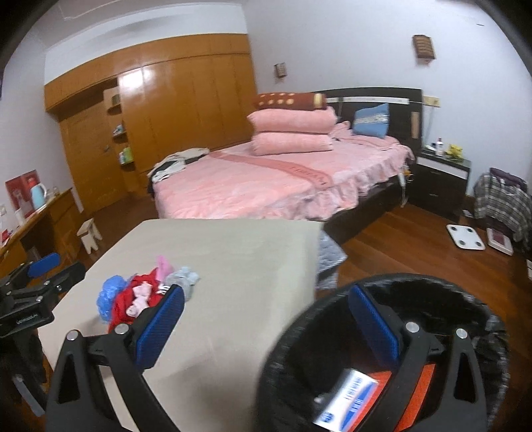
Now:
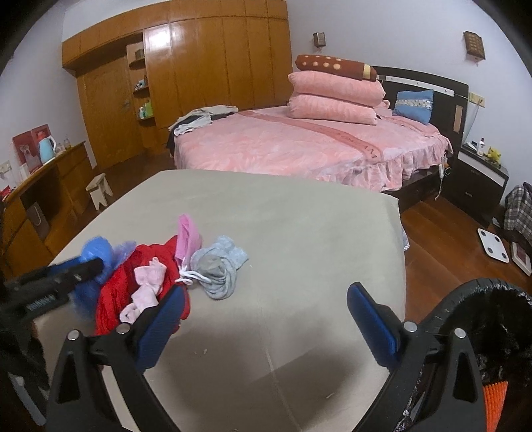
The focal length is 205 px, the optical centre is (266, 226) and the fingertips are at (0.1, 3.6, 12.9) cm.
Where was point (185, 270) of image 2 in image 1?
[162, 286]
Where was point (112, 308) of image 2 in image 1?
[122, 309]
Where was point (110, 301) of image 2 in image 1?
[120, 304]
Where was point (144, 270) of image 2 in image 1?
[138, 288]
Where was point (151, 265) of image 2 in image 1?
[143, 284]
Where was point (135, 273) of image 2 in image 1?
[133, 290]
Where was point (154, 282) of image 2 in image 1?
[145, 294]
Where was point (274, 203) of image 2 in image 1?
[220, 241]
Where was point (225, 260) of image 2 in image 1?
[183, 278]
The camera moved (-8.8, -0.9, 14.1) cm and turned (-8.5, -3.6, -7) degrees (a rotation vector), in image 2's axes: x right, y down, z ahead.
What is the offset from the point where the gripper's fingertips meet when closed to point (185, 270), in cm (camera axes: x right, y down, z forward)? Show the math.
Match in image 1: (162, 286)
Lens distortion: too large to triangulate
Estimated depth ≈ 18.6 cm
Right of the camera ≈ -7.9 cm
Down from the camera ≈ 4.3 cm
Offset = (right, down, depth) - fingertips = (-7.9, 4.3, 18.6) - (0.1, 3.6, 12.9) = (-8.0, 0.7, 5.7) cm
Would the fingertips close on that exact spot? no
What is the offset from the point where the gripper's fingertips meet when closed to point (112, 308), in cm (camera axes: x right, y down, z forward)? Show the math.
Match in image 1: (122, 309)
Lens distortion: too large to triangulate
Estimated depth ≈ 13.4 cm
Right of the camera ≈ -13.8 cm
Down from the camera ≈ 7.4 cm
Offset = (right, down, depth) - fingertips = (-13.8, 7.4, 13.4) - (0.1, 3.6, 12.9) = (-13.9, 3.8, 0.5) cm
Would the fingertips close on that exact spot? no
